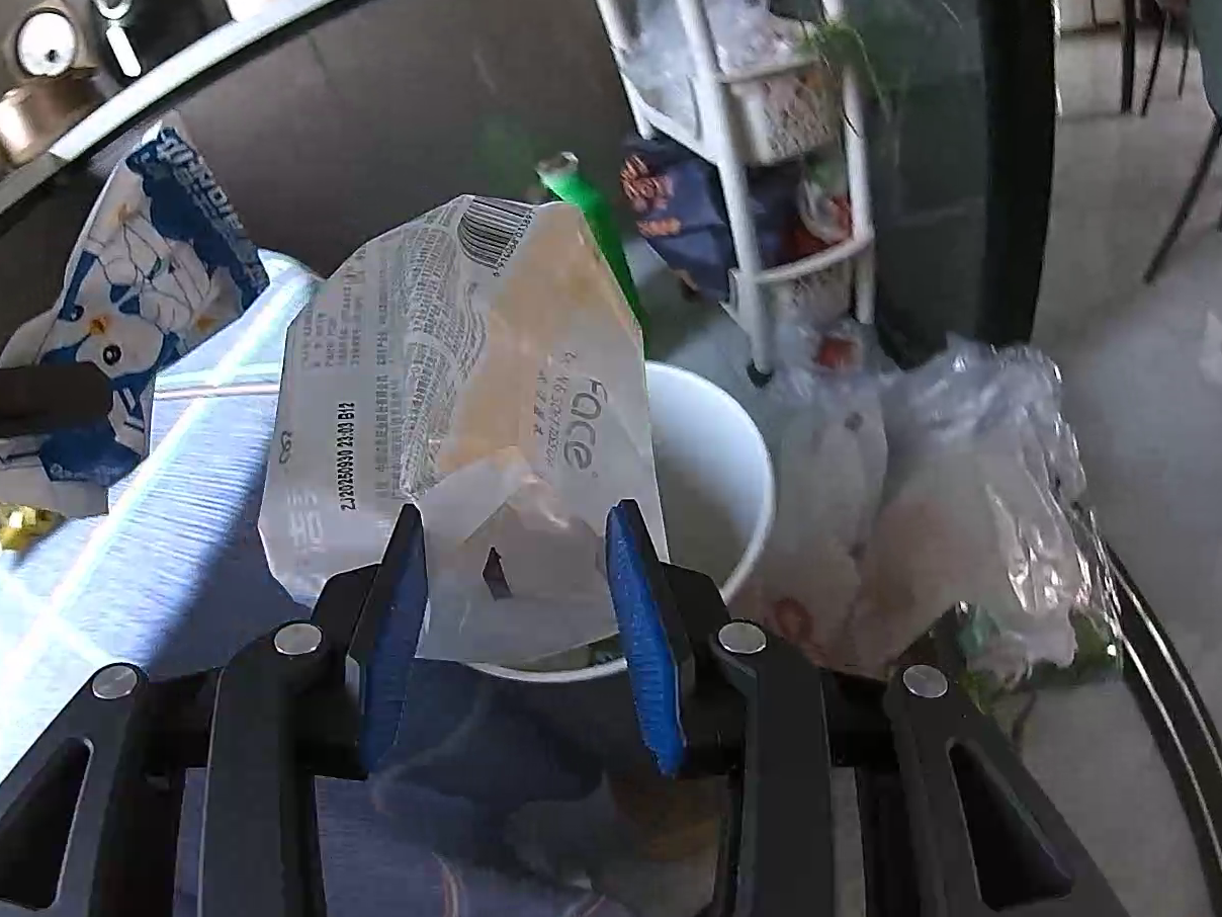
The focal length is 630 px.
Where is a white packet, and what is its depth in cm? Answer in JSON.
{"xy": [466, 367], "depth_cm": 12.7}
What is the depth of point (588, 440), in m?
0.126
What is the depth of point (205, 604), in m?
0.201
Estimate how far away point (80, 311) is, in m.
0.134
